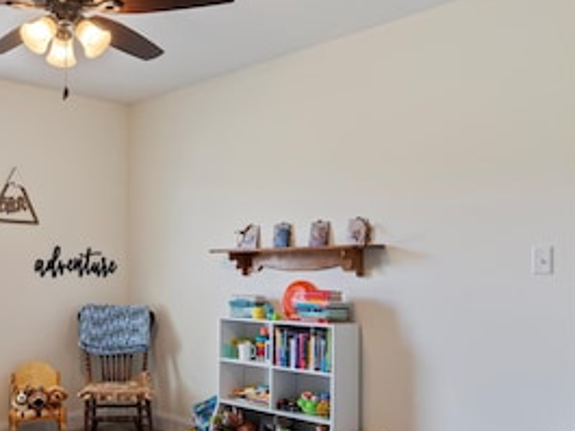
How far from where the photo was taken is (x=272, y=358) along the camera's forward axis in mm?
3377

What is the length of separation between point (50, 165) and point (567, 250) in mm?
2941

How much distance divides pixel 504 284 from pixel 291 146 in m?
1.32

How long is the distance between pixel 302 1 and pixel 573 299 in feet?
5.51

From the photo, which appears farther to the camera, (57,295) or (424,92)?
(57,295)

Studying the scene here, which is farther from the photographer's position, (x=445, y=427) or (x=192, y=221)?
(x=192, y=221)

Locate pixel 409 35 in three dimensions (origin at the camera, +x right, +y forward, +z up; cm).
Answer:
(53, 326, 84)

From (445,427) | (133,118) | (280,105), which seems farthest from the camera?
(133,118)

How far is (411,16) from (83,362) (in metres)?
2.86

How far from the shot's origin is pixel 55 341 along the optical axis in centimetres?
392

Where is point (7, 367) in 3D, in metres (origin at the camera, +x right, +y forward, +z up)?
(-1.77, 3.64, -0.96)

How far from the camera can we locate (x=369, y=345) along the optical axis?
330cm

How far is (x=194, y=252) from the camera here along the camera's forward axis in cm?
406

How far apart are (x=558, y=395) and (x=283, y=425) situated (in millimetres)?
1355

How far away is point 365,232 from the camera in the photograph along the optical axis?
3.29m

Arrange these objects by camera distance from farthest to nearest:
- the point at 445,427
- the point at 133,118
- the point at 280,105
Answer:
the point at 133,118 > the point at 280,105 > the point at 445,427

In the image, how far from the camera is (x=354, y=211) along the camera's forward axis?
3382 mm

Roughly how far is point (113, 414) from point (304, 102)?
240cm

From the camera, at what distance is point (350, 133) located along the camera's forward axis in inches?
135

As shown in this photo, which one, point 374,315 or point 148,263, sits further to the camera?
point 148,263

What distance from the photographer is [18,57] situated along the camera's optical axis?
3.38 m

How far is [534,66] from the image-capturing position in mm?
2933

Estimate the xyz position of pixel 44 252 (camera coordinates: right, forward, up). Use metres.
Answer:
(-1.60, 3.90, -0.24)
